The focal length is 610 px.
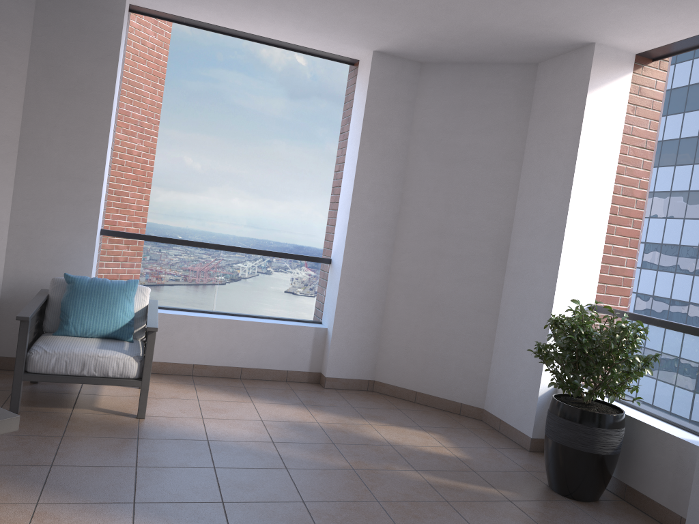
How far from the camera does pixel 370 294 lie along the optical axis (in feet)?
17.3

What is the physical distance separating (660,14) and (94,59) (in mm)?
3804

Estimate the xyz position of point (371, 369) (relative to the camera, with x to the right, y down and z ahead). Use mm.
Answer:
(190, 948, 5339)

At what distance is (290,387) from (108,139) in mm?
2432

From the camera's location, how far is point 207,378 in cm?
500

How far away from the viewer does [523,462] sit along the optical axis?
13.4ft

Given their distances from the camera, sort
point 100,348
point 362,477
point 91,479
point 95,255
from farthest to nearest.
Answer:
point 95,255
point 100,348
point 362,477
point 91,479

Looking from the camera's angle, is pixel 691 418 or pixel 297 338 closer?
pixel 691 418

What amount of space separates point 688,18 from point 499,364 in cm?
268

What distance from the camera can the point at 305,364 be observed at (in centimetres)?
530

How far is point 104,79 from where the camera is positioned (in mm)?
4468

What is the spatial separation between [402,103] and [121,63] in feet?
7.63

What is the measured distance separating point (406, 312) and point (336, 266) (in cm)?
73

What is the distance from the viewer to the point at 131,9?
4.93m

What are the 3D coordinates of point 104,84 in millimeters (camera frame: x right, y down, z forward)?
(-1807, -1313, 4469)

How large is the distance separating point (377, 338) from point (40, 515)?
321cm

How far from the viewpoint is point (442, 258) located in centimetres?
510

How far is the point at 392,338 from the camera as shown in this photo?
529 centimetres

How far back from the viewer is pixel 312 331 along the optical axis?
5300 mm

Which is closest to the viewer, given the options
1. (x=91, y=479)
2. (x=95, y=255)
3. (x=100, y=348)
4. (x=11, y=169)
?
(x=91, y=479)

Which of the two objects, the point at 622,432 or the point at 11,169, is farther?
the point at 11,169

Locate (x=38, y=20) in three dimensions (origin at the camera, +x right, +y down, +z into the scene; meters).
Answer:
(-2.21, -1.71, 4.30)

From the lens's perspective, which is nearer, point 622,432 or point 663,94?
point 622,432
